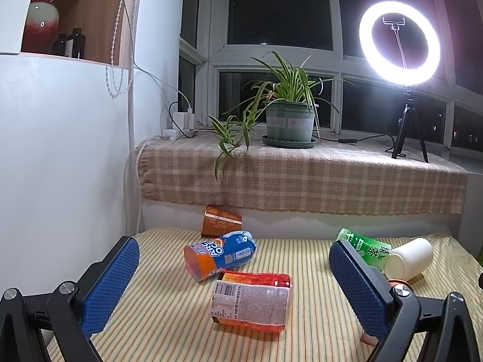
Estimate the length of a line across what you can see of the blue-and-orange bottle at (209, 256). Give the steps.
Actual size ≈ 13.0 cm
Edges: (185, 266), (253, 239)
Size in pixels = sqrt((253 - 185)^2 + (266 - 239)^2) = 73 px
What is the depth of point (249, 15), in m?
1.05
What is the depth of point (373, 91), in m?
1.07
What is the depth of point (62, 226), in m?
0.31
